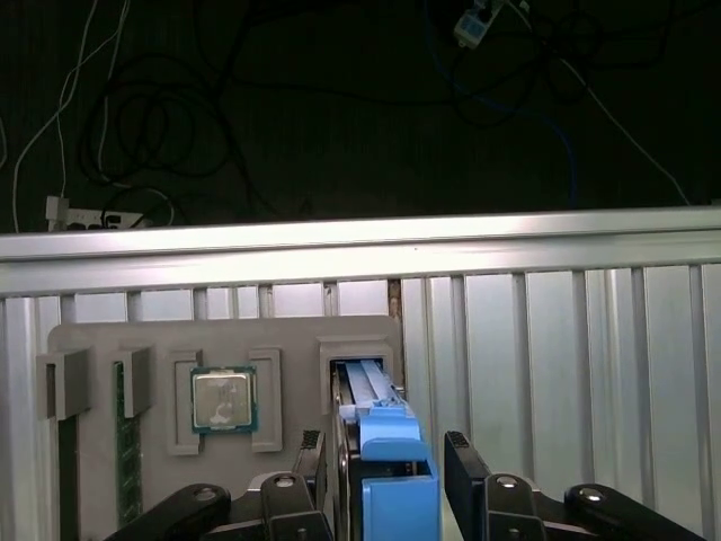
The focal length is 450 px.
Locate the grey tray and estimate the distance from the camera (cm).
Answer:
(225, 338), 26.3 cm

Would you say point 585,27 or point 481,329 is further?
point 585,27

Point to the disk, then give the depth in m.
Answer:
(398, 485), 0.118 m

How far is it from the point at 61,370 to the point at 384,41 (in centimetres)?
110.2

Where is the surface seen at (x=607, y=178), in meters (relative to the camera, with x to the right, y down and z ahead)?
(0.640, -0.253, 1.143)

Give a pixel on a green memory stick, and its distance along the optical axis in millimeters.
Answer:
(126, 451), 244 millimeters

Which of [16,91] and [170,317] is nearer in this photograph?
[170,317]

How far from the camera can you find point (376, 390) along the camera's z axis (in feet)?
0.564

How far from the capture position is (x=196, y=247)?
271 mm

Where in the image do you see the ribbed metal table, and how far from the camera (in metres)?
(564, 372), 0.283 metres

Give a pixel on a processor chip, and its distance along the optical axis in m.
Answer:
[224, 400], 0.251 m

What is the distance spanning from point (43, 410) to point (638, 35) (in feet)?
4.737

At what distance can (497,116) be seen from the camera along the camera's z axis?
1.124m

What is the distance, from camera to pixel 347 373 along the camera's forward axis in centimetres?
21.1

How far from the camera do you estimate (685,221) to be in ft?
0.937

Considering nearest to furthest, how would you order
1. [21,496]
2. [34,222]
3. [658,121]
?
[21,496] → [34,222] → [658,121]

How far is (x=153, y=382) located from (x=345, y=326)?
0.116m

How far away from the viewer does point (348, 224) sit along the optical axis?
0.906 feet

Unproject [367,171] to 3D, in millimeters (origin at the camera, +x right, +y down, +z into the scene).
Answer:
(18, -259, 1106)

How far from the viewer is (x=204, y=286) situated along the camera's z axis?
10.70 inches

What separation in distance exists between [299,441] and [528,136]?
3.554 ft

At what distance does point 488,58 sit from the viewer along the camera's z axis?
1.121 meters
